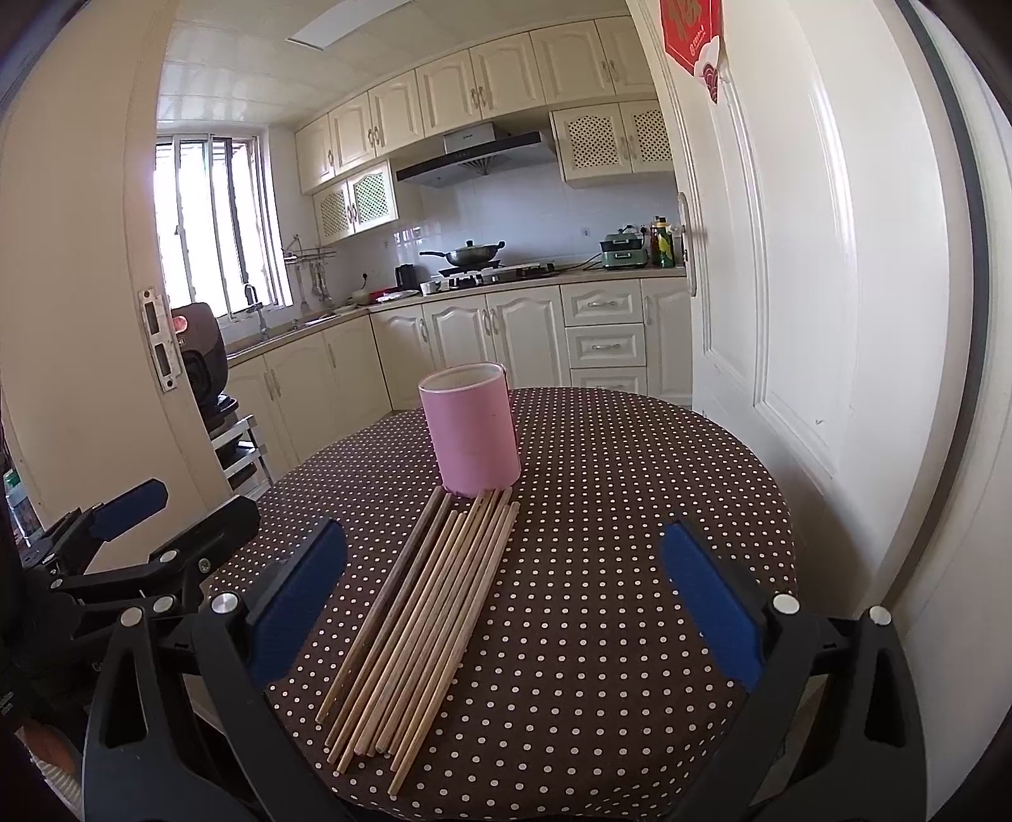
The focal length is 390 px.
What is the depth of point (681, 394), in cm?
170.2
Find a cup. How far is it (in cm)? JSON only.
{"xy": [472, 437], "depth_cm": 31.4}
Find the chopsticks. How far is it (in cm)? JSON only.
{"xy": [431, 607], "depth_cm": 21.5}
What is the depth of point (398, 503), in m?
0.342
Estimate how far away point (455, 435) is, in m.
0.315
